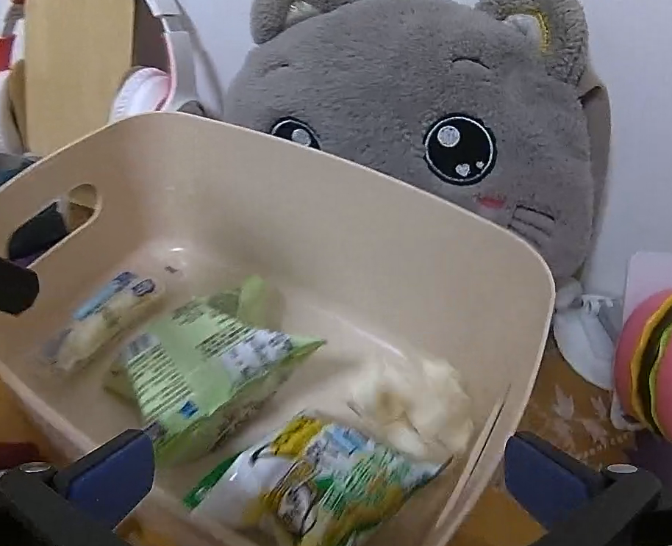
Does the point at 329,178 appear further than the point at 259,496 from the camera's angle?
Yes

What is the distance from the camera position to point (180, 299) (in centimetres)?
37.9

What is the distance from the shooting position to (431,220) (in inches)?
11.81

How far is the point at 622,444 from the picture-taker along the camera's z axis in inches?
12.65

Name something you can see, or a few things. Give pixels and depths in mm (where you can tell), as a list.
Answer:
- crumpled white cloth (415, 396)
- yellow-green packet (319, 491): 219 mm
- grey plush cat (415, 117): 315 mm

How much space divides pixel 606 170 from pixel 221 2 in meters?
0.311

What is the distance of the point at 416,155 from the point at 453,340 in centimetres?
11.4

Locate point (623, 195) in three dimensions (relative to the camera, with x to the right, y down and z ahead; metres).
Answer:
(0.209, -0.059, 0.360)

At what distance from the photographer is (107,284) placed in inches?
14.72

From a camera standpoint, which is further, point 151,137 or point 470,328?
point 151,137

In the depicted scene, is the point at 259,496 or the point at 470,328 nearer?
the point at 259,496

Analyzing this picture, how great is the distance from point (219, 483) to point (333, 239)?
0.167 metres

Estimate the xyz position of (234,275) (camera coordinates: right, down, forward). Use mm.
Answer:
(-73, 2, 396)

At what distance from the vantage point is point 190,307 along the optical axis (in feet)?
0.947

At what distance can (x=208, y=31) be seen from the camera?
0.403m

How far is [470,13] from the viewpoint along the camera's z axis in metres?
0.305

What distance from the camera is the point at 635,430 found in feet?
1.073
